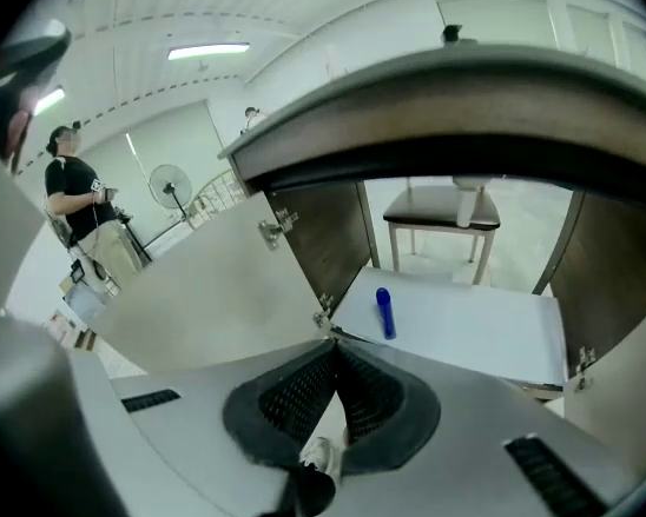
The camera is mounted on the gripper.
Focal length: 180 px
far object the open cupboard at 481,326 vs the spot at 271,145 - the open cupboard at 481,326
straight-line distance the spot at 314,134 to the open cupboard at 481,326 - 24 inches
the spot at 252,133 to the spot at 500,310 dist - 29 inches
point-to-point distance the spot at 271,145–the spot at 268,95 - 175 inches
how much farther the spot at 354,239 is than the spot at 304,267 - 8 inches
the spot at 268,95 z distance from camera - 117 inches
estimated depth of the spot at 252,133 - 9 inches
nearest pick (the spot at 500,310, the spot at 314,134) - the spot at 314,134
